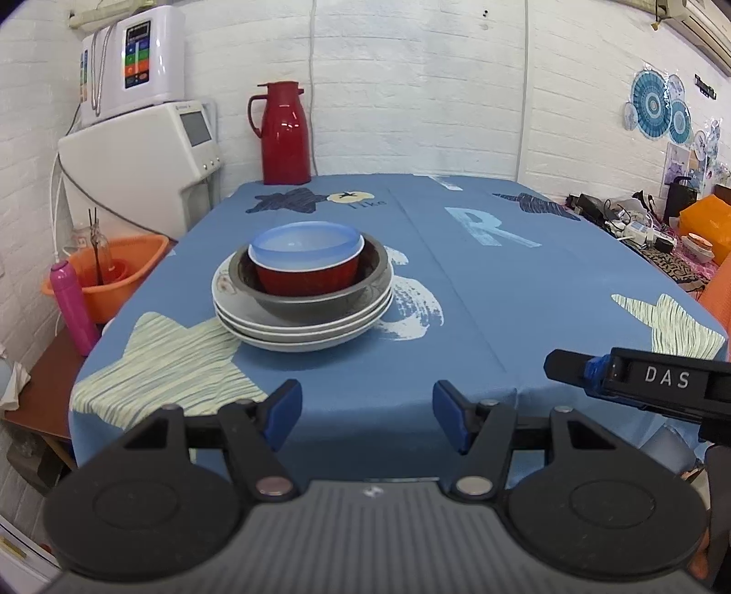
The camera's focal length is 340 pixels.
Query: ok so the blue tablecloth located at [457, 292] and the spot at pixel [622, 276], which one is further away from the camera in this shot
Answer in JSON.
Result: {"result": "spot at pixel [622, 276]"}
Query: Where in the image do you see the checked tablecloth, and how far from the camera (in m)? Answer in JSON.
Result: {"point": null, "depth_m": null}
